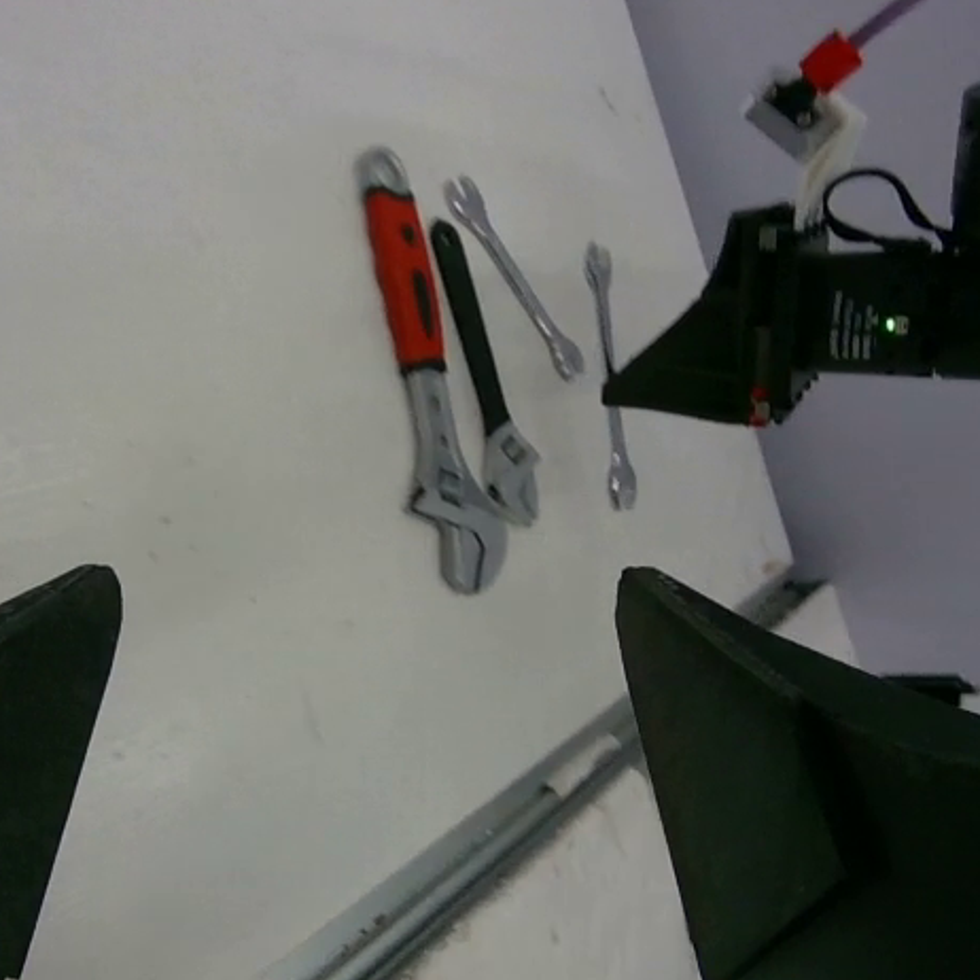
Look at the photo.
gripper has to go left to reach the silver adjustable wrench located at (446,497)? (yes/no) no
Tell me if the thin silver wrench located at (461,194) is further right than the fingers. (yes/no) yes
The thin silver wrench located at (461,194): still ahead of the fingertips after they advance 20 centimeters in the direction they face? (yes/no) yes
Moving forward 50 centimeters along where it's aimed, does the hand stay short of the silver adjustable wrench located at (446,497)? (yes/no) no
